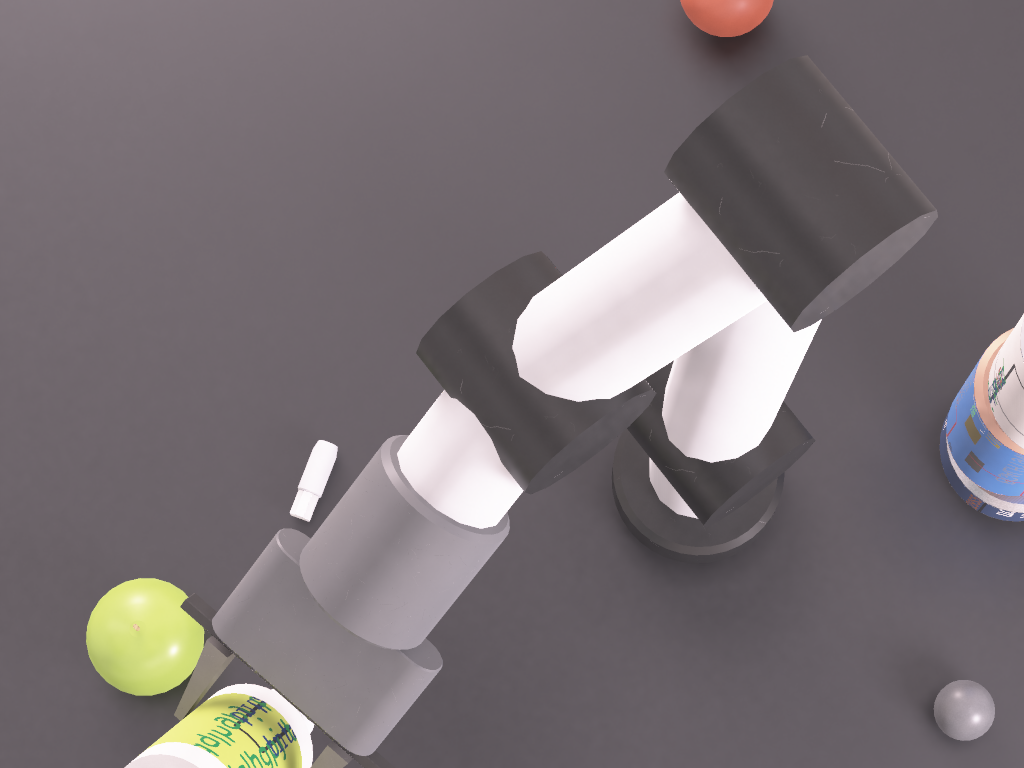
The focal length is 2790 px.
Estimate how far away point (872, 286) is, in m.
1.630
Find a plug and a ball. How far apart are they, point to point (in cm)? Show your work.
Plug: at (314, 479), depth ~ 159.1 cm
Ball: at (964, 710), depth ~ 153.9 cm
Difference across the image ~ 38.4 cm
Depth difference = 159.1 - 153.9 = 5.2 cm
Total distance = sqrt(difference across the image**2 + depth difference**2) = sqrt(38.4**2 + 5.2**2) = 38.8 cm
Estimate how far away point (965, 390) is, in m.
1.505
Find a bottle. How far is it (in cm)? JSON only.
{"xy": [235, 734], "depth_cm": 131.3}
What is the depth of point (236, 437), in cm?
161.2
